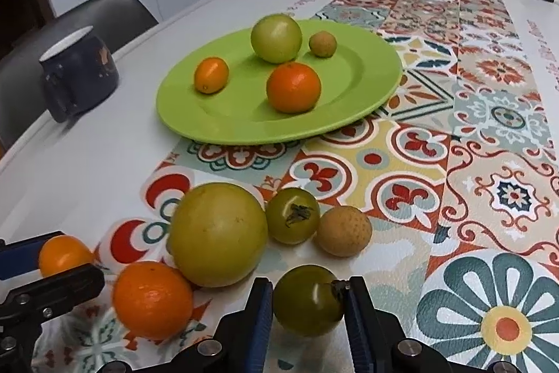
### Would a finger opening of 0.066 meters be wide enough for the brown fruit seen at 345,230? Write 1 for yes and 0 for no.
1

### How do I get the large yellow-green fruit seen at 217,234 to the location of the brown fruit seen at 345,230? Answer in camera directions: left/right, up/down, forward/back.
Right 0.057 meters, up 0.000 meters, forward 0.016 meters

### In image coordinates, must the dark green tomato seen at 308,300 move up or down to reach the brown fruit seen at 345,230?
Up

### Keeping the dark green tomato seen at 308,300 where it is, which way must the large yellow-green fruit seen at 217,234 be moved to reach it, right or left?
Right

